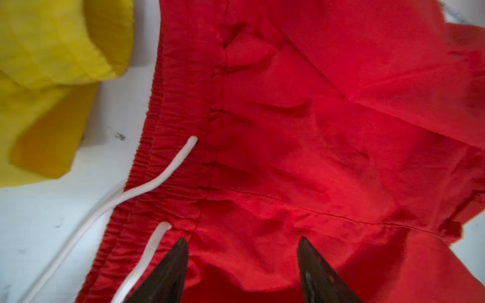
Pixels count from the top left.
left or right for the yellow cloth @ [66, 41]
left

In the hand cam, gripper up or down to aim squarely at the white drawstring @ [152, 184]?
up

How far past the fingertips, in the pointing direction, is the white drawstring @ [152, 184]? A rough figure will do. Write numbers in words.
three centimetres

